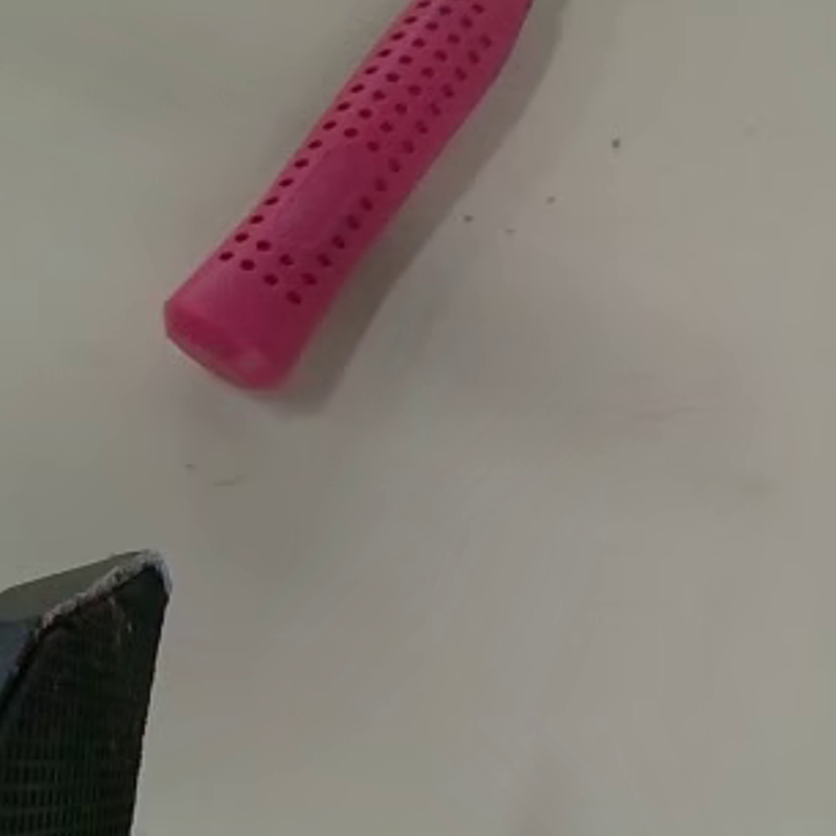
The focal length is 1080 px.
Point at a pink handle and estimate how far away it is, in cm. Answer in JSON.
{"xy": [247, 312], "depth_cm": 17.9}
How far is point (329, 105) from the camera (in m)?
0.21
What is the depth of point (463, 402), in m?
0.19
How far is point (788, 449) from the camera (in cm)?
18.5
